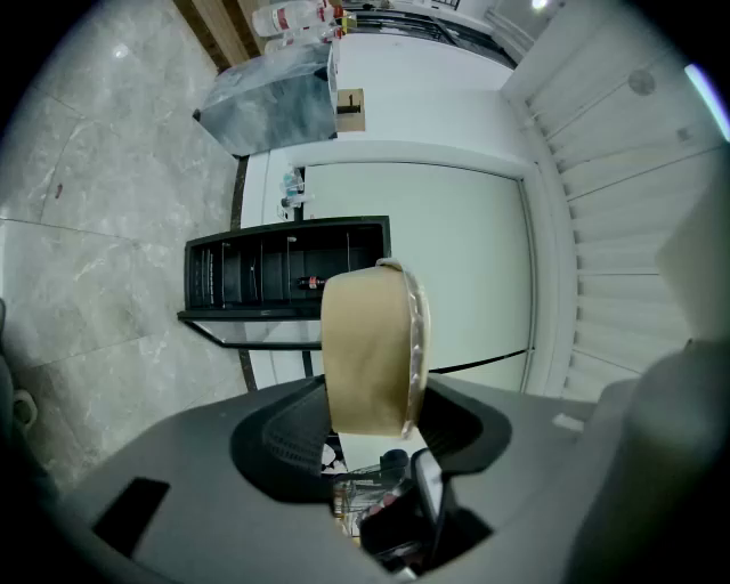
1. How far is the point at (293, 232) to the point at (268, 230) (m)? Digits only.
0.1
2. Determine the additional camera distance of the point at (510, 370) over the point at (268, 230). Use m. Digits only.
0.7
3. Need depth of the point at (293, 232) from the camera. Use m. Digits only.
0.7
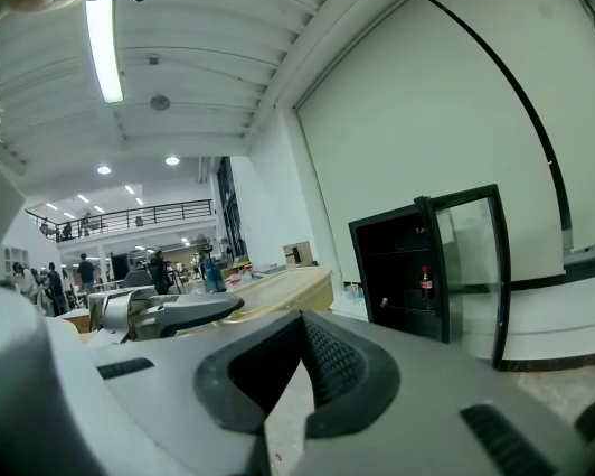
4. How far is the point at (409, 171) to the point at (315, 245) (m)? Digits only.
1.0
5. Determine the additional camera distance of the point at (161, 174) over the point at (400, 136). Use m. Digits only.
3.5
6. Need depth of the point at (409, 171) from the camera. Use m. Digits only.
1.0
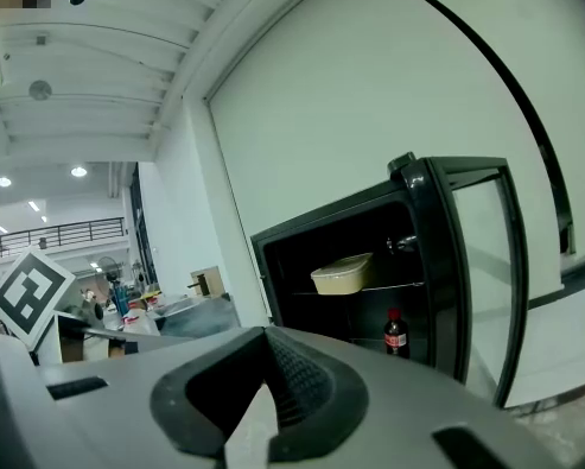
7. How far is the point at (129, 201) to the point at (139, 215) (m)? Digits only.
1.3
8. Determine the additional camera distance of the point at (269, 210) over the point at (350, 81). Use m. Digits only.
0.4
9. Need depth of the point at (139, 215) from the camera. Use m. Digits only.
3.4
